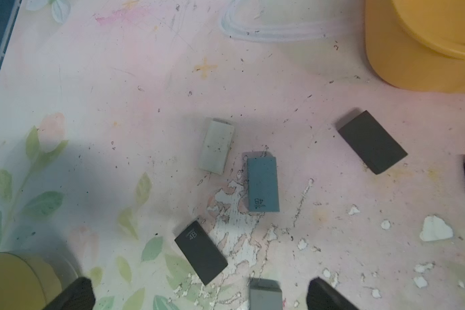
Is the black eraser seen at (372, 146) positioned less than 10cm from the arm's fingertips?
No
